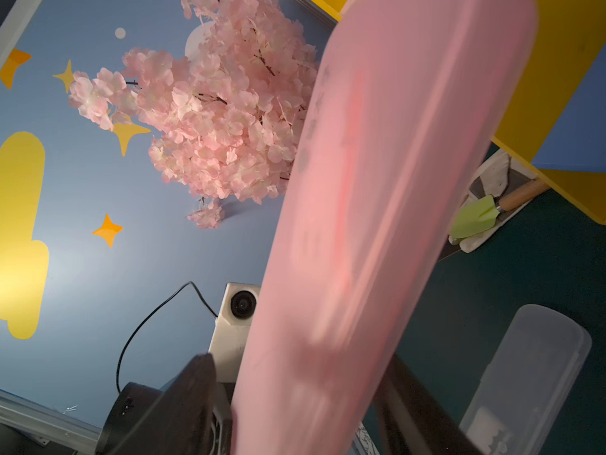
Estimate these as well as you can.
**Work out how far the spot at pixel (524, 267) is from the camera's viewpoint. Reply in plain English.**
The distance from the camera to the spot at pixel (524, 267) is 44.2cm.

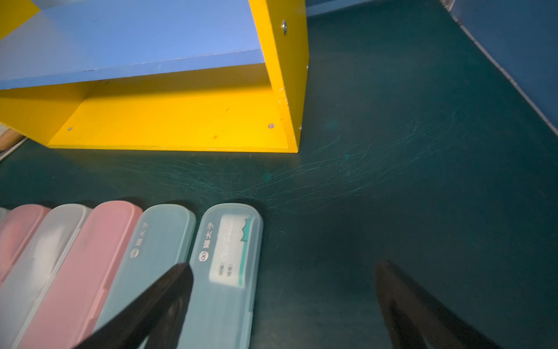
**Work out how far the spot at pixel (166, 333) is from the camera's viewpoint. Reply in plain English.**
The distance from the camera to the spot at pixel (166, 333) is 7.8cm.

